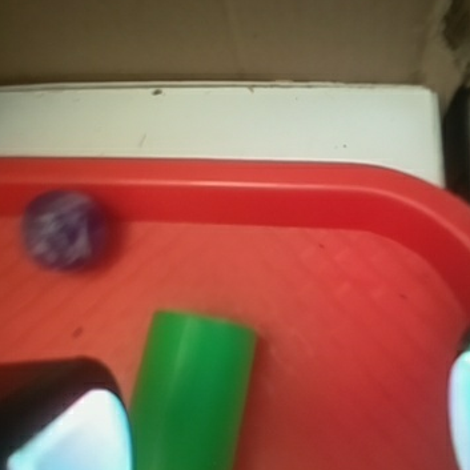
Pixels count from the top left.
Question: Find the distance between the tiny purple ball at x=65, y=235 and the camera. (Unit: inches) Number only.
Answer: 5

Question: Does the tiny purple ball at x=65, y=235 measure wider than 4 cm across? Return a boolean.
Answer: false

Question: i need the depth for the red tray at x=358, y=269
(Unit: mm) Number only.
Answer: 145

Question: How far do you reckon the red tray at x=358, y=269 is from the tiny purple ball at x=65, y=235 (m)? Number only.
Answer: 0.09

